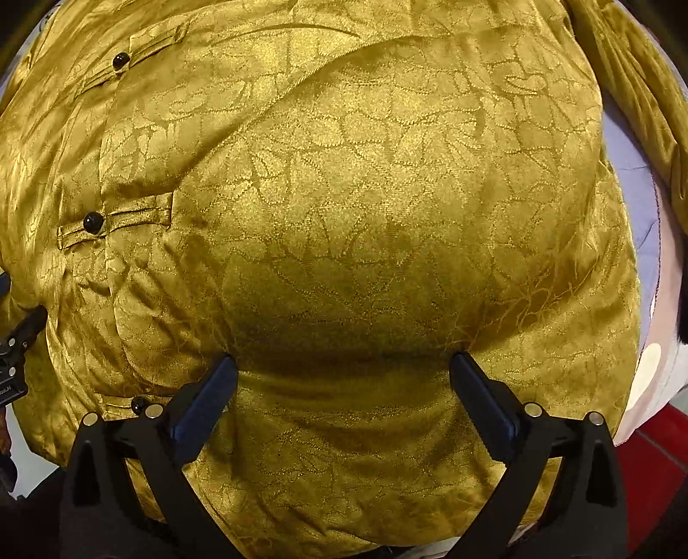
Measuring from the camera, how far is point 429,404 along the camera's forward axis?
11.5 centimetres

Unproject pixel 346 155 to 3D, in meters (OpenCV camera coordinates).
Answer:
(0.001, -0.044, 0.086)

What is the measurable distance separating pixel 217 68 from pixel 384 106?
72 mm

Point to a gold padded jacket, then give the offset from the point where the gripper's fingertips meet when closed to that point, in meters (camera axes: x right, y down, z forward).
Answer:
[344,207], offset (-0.001, -0.061, -0.039)

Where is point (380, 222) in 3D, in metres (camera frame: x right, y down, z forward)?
(0.013, -0.020, 0.091)

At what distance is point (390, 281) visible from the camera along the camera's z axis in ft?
0.322

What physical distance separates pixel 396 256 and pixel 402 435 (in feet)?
0.300

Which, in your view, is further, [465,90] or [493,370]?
[493,370]

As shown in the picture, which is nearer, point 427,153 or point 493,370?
point 427,153

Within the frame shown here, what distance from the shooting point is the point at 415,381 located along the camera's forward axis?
114 millimetres

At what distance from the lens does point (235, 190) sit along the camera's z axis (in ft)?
0.292

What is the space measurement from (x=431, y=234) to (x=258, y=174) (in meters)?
0.067

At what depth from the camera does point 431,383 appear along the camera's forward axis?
0.114 metres

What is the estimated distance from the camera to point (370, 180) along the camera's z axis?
0.287ft

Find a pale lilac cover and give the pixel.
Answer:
[637, 181]

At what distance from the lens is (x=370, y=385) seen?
0.376ft

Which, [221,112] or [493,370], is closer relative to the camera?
[221,112]

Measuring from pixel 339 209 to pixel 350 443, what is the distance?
11.2 centimetres

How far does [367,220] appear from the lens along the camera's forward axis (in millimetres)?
91
